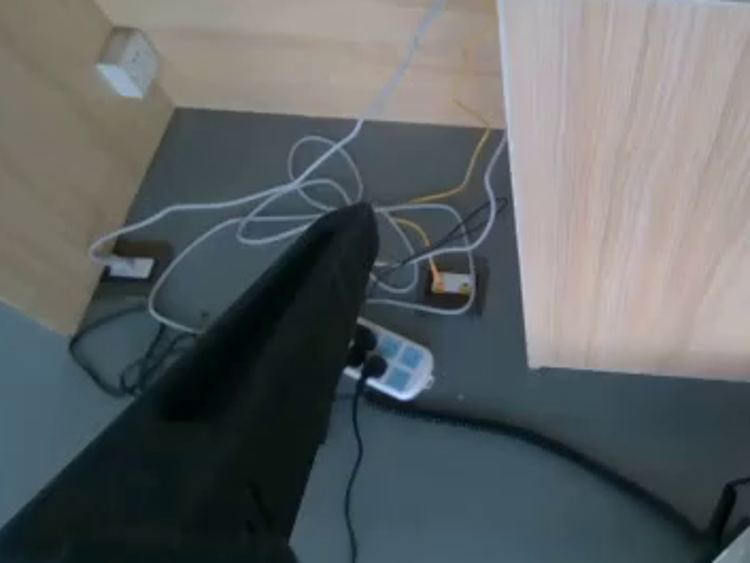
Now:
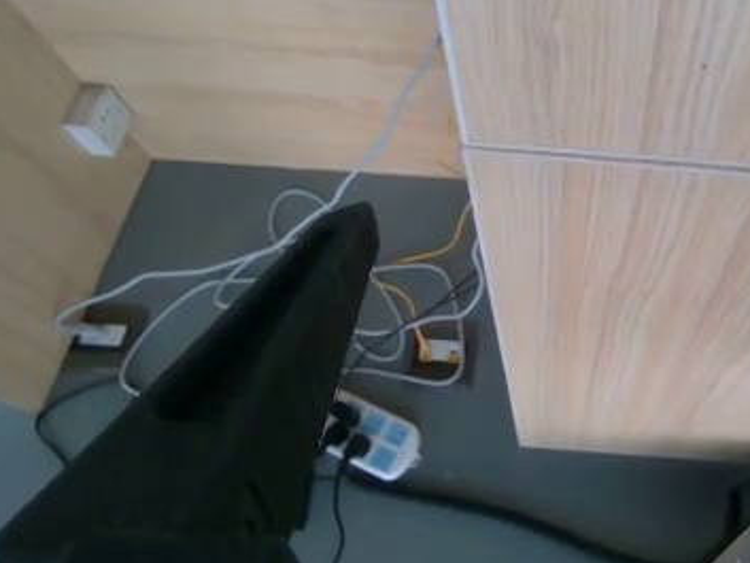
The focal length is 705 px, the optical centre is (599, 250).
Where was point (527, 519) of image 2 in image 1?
[536, 435]
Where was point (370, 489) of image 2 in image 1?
[386, 409]
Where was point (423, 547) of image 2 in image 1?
[438, 460]
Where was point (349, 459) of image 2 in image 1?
[366, 380]
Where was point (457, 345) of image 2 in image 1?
[469, 278]
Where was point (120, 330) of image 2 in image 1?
[147, 263]
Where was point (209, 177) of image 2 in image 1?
[230, 124]
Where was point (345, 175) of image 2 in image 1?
[357, 121]
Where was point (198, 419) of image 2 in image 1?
on the gripper
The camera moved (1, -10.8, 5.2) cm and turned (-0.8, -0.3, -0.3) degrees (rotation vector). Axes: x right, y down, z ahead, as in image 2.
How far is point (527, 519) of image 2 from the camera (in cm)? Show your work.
In image 1: (536, 435)
Lens distortion: small
With the camera's turn undone = (536, 435) rotated by (0.8, 0.3, 0.3) degrees = (539, 424)
Disparity in y = 424 - 519 = -95 px
Pixels from centre = 424 - 250 = 174 px
Depth = (focal length * move down - pixels from centre * move ahead) / disparity = (705 * (-10.8) - 174 * 5.2) / (-95) = (-7614 - 904.8) / (-95) = -8518.8 / (-95) = 89.7 cm
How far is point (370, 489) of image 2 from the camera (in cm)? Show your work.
In image 1: (386, 409)
Lens distortion: small
With the camera's turn undone = (386, 409) rotated by (0.8, 0.3, 0.3) degrees = (390, 397)
Disparity in y = 397 - 489 = -92 px
Pixels from centre = 397 - 250 = 147 px
Depth = (focal length * move down - pixels from centre * move ahead) / disparity = (705 * (-10.8) - 147 * 5.2) / (-92) = (-7614 - 764.4) / (-92) = -8378.4 / (-92) = 91.1 cm
